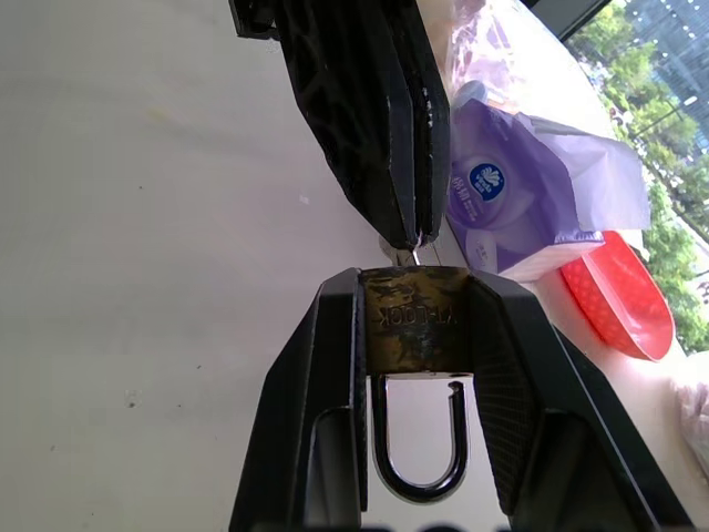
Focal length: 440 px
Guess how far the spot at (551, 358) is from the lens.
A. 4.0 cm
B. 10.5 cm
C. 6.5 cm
C
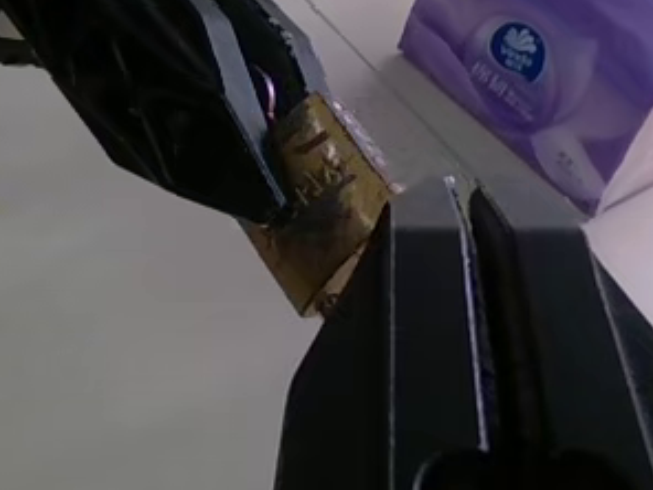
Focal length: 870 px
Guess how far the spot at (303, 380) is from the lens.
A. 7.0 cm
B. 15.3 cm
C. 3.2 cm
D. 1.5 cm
A
